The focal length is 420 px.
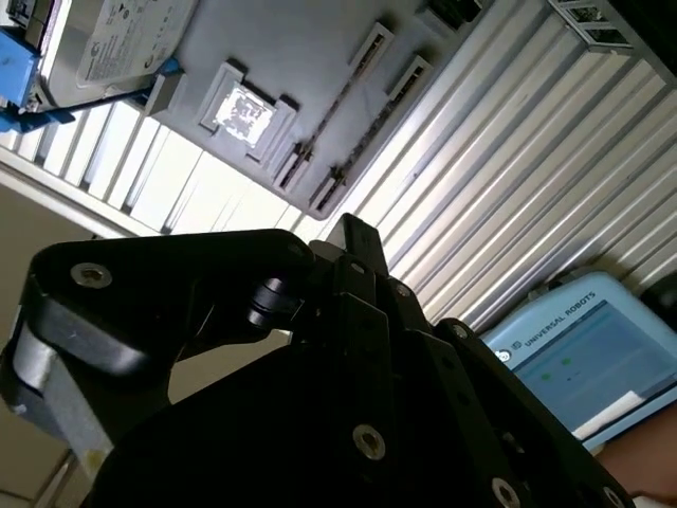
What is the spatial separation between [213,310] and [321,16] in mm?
275

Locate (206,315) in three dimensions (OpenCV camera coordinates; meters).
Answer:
(-0.031, 0.015, 0.097)

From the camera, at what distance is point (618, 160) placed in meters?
0.357

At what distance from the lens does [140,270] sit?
80mm

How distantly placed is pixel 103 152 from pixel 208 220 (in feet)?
0.344

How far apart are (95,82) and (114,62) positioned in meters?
0.016

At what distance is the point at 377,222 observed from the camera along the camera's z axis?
15.30 inches

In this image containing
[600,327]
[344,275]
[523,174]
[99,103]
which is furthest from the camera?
[600,327]

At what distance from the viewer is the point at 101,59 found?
0.222 m

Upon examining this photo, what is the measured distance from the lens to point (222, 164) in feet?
1.188

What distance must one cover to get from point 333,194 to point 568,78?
0.206 metres

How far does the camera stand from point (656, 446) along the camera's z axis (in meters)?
0.472

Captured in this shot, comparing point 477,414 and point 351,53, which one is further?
point 351,53

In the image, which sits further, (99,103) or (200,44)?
(200,44)

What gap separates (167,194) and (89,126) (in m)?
0.082

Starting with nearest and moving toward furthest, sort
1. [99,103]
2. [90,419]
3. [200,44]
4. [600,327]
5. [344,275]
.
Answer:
[90,419]
[344,275]
[99,103]
[200,44]
[600,327]

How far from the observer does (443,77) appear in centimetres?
32.7

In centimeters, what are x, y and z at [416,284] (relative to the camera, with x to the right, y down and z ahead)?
(7.9, 3.1, 42.1)

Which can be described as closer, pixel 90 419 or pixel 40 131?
pixel 90 419

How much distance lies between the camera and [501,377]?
4.04 inches

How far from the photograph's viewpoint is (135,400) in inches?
2.69

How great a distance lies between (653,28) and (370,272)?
0.187 metres

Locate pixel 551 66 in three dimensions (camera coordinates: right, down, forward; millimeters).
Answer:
(166, -145, 322)
